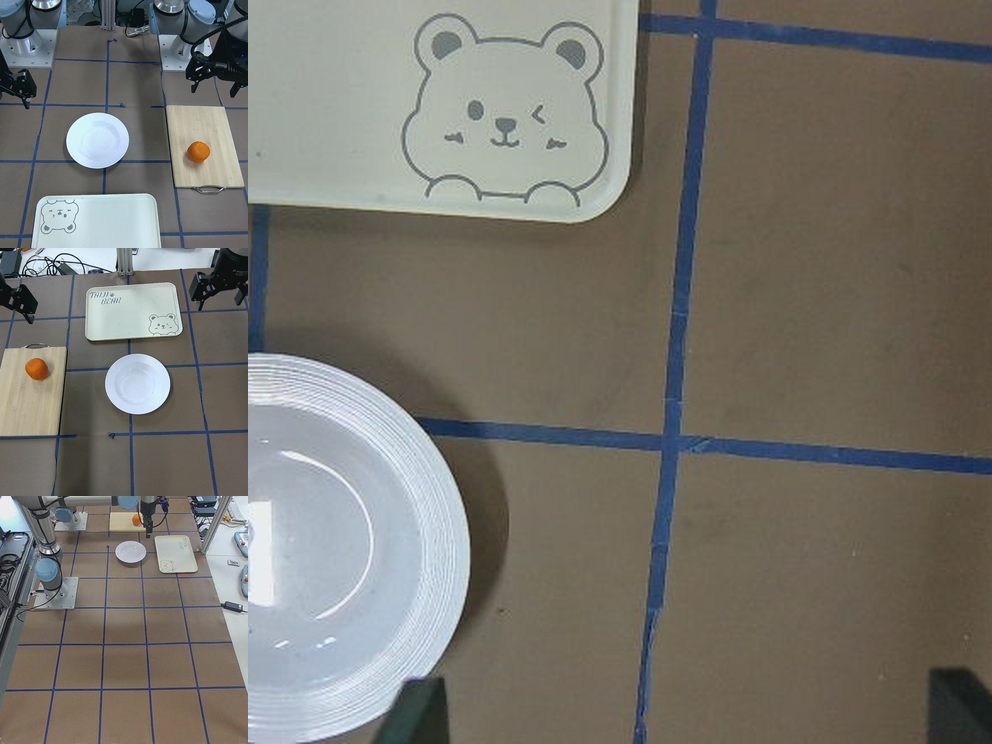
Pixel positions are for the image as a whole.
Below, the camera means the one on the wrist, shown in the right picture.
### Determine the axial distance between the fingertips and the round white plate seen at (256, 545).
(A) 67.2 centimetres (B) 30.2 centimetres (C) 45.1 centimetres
(B)

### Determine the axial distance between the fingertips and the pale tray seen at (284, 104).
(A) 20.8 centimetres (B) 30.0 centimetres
(B)

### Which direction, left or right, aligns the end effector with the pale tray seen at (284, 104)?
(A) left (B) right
(A)

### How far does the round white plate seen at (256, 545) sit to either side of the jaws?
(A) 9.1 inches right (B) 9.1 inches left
(B)

